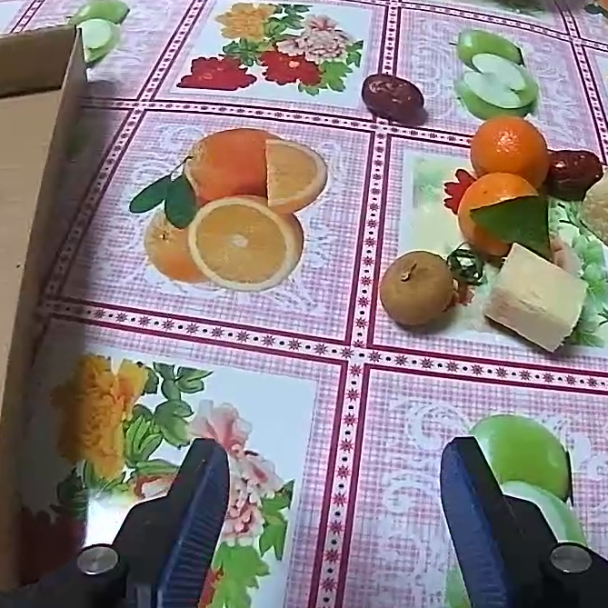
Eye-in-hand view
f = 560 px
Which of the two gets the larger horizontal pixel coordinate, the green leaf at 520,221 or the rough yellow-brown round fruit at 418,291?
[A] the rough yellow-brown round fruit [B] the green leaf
[B]

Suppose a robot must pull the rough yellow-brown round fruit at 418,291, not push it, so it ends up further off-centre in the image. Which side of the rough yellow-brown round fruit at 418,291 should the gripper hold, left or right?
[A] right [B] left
[A]

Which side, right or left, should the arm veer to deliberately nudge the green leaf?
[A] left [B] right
[B]

